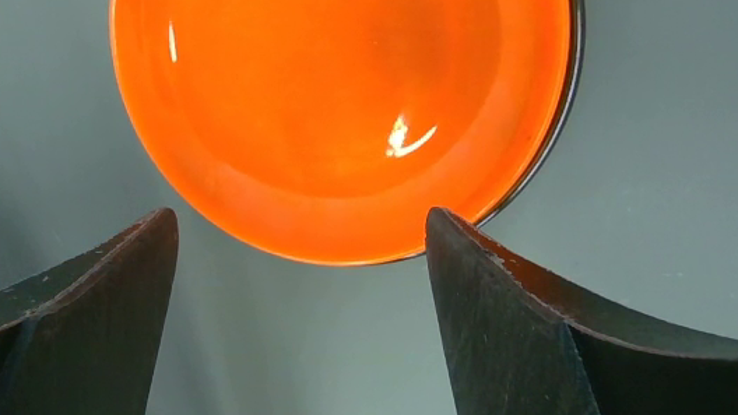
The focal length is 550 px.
distance from fingertips to the orange plate at [343, 30] - 75 mm
